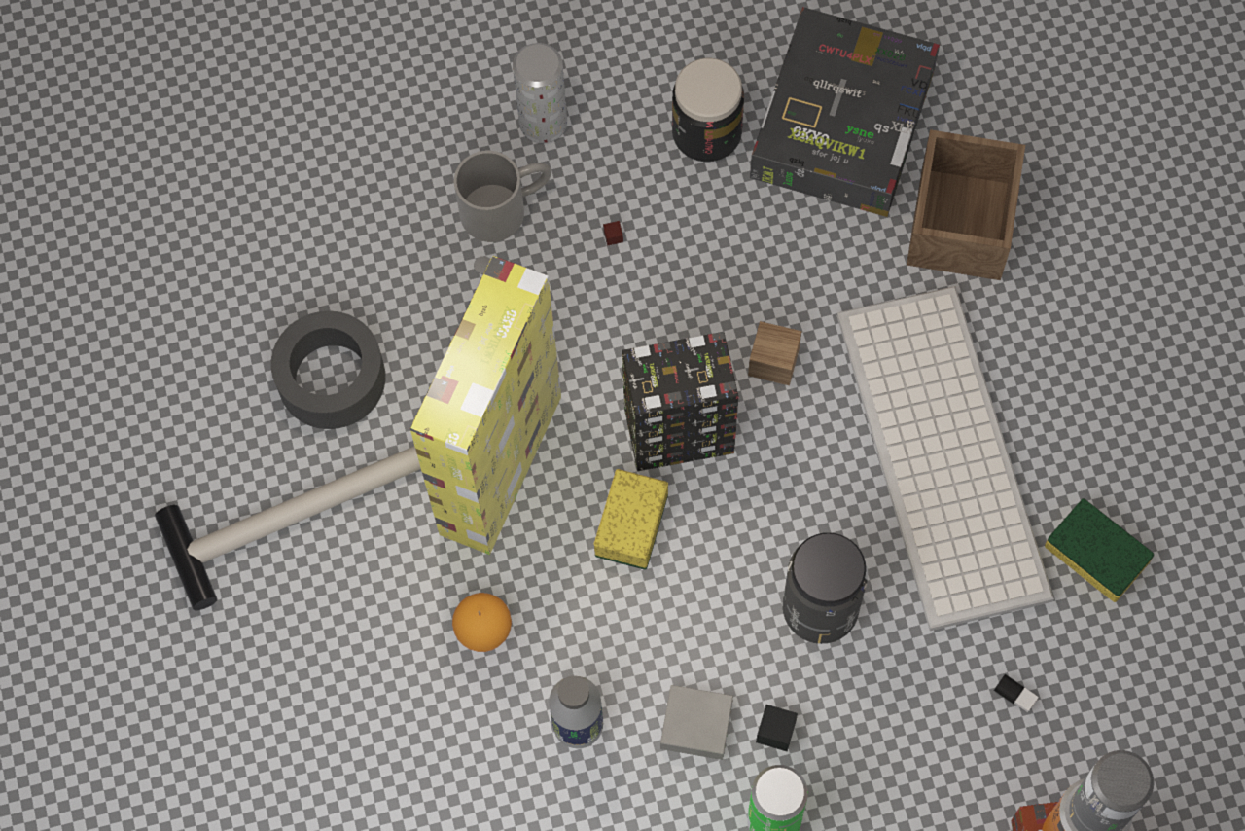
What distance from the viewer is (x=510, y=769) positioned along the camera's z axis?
2.412 meters

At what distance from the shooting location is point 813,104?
102.93 inches

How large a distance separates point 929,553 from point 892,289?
0.304 m

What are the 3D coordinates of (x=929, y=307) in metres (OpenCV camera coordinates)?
(0.326, -0.114, 2.568)

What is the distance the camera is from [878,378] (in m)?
2.543

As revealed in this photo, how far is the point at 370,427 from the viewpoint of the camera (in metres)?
2.547

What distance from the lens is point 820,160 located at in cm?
259.0

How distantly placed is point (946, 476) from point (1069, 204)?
0.352 m

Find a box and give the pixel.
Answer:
[489,405]

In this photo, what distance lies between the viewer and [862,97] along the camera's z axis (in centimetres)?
261.6

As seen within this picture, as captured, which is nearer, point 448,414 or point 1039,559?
point 448,414

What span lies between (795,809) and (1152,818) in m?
0.383

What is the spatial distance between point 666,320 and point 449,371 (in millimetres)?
412

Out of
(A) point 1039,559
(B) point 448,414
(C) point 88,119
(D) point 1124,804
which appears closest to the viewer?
(D) point 1124,804

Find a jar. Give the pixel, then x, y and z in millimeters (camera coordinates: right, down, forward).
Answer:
(824, 588), at (194, 166, 2331)

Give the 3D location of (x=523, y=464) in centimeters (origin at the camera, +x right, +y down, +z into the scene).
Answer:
(-10.2, 5.1, 249.1)

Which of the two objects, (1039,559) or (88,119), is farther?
(88,119)

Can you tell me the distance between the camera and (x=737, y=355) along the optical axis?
2.570 metres

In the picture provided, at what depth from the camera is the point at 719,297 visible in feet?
8.513
